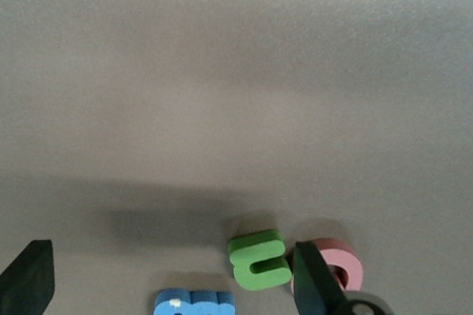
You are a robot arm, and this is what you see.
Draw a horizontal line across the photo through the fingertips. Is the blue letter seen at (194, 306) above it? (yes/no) no
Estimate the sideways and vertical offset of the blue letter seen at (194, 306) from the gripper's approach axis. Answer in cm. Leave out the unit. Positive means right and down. 0.8, 2.5
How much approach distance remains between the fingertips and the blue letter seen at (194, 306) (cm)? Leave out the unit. 1.4
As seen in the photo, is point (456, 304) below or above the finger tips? below
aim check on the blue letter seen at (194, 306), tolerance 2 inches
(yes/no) yes
